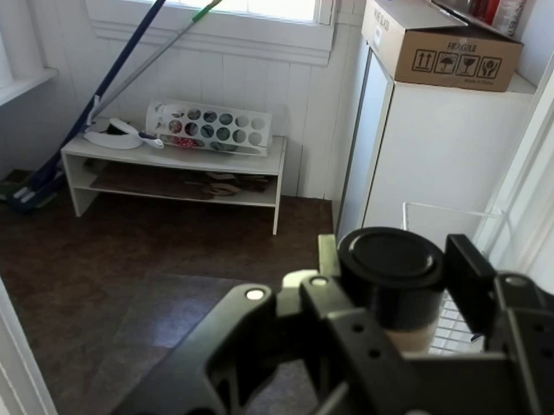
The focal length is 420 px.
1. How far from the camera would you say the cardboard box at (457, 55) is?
Somewhere near 853 mm.
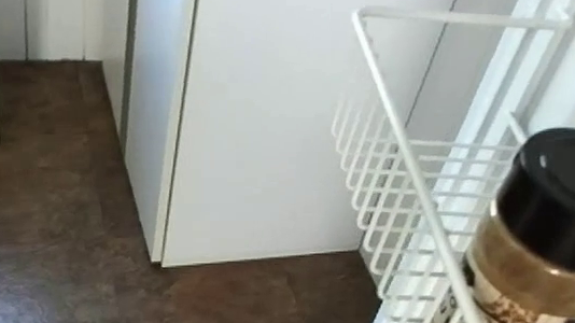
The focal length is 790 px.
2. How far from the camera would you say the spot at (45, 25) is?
Somewhere near 1518 mm.
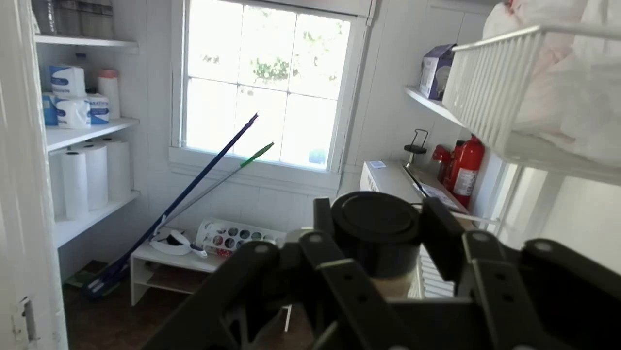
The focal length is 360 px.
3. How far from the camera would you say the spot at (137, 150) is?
Somewhere near 1670 mm.
